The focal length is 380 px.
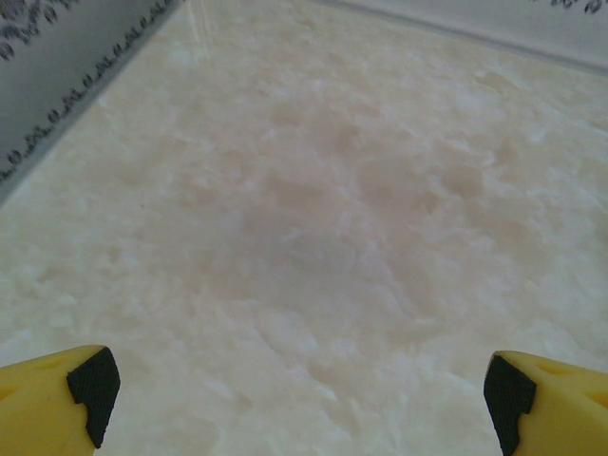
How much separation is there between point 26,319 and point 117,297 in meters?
0.062

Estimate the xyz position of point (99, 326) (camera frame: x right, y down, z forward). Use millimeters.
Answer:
(-138, 66, 258)

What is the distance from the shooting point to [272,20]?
429 millimetres

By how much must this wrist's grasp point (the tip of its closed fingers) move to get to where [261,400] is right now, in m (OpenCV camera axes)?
(-0.024, 0.075, 0.146)

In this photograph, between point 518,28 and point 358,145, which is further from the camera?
point 518,28

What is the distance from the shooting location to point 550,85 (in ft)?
1.286

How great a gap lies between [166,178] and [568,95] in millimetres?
412

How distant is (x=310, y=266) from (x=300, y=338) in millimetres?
55

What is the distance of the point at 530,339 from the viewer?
0.264 meters

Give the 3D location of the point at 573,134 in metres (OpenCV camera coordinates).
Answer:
(0.269, -0.094, 0.360)

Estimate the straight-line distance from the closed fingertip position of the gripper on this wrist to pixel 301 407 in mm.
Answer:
165

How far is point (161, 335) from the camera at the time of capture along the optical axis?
0.844ft

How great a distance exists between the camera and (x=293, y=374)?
0.248 metres

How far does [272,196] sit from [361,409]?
174 mm

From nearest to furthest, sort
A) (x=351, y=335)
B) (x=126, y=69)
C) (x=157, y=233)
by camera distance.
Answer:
(x=351, y=335) → (x=157, y=233) → (x=126, y=69)

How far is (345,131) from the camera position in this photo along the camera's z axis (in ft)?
1.151

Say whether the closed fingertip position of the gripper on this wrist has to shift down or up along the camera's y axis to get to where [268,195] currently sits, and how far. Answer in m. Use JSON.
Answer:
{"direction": "up", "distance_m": 0.064}

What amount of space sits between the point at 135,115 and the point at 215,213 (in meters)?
0.137

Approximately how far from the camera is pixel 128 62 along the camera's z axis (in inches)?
15.50

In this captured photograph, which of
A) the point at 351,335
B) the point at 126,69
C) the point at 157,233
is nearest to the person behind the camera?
the point at 351,335

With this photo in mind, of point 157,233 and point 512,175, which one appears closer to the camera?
point 157,233

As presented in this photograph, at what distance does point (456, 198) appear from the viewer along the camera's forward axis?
0.320 metres

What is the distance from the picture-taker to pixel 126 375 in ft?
0.800

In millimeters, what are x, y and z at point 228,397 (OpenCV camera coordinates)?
(-45, 107, 240)

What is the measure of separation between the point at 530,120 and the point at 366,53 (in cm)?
18.2

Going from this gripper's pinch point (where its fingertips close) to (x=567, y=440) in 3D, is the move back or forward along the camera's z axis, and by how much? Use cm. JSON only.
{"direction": "back", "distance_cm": 2.6}

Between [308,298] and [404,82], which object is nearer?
[308,298]
